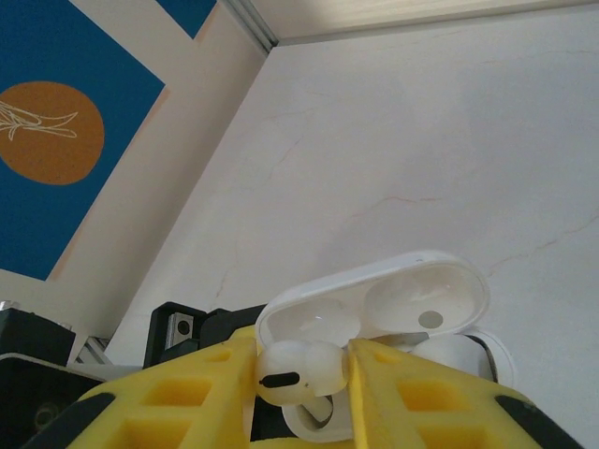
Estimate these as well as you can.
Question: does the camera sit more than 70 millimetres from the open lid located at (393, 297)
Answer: Yes

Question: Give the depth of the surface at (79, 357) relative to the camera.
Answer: About 694 millimetres

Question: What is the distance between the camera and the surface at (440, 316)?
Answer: About 91 millimetres

